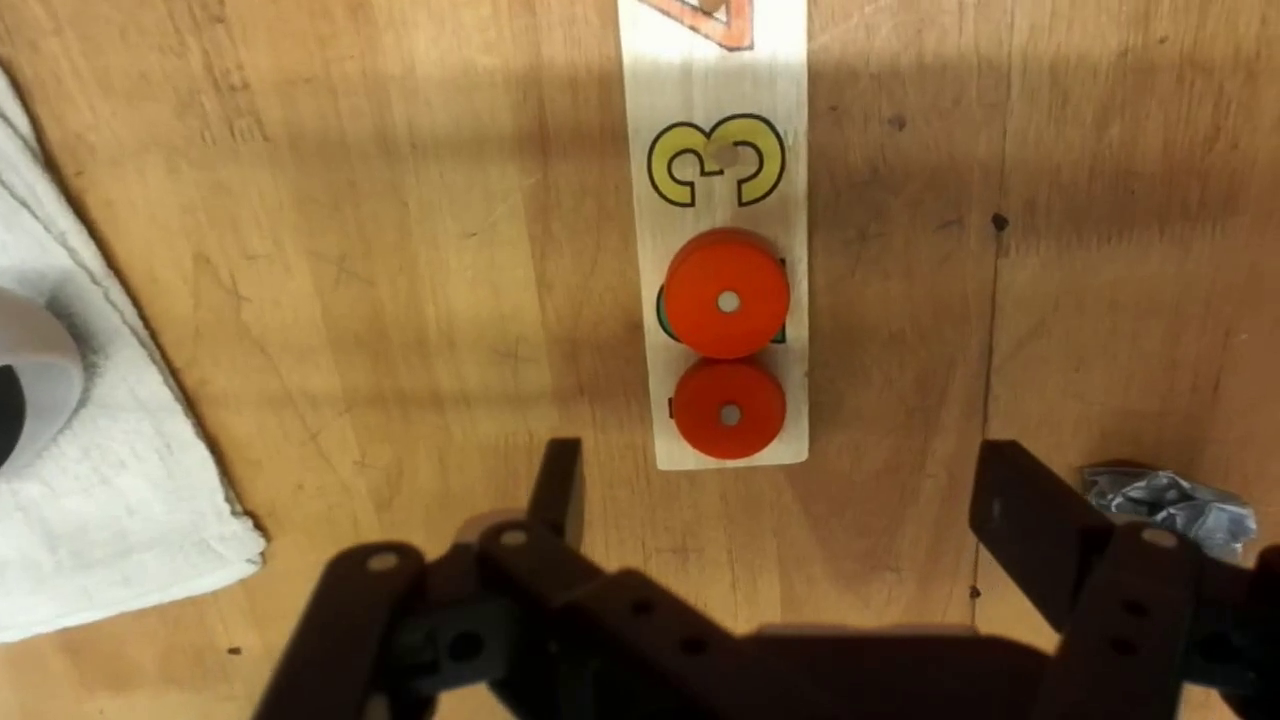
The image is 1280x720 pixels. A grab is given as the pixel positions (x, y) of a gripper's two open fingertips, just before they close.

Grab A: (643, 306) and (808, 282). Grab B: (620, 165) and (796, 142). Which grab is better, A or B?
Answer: A

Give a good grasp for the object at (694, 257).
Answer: [[632, 312], [815, 262]]

